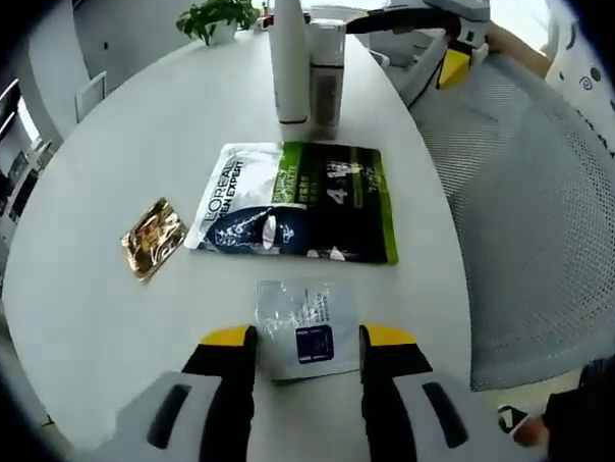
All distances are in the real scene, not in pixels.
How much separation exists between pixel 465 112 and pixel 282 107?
22.6cm

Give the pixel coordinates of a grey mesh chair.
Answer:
[537,209]

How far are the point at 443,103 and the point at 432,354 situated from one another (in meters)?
0.298

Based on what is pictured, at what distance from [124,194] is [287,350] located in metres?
0.241

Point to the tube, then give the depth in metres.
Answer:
(288, 51), 0.114 metres

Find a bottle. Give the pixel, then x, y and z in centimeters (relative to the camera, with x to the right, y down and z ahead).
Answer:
[326,71], at (1.6, -13.0, 14.2)

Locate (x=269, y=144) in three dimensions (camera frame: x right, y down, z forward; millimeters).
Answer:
(-39, -87, 203)

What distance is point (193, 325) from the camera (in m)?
0.121

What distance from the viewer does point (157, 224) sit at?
0.523 ft

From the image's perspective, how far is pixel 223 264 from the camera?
14.3 cm

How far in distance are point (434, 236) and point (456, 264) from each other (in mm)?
31

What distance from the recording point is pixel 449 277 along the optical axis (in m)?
0.136

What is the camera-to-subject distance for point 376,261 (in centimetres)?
14.3

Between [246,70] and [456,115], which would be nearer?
[456,115]

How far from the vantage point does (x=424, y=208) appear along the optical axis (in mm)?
167

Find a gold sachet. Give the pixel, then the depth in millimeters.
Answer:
[153,238], 153 millimeters

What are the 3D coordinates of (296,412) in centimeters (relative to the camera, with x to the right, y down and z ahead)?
(-0.6, 10.9, 9.5)

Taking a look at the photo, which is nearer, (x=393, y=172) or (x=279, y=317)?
(x=279, y=317)

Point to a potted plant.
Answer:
(219, 10)

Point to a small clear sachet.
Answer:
(302, 326)

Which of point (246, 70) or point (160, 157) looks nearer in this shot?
point (160, 157)

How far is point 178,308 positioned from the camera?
0.126m

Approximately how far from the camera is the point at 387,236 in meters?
0.152
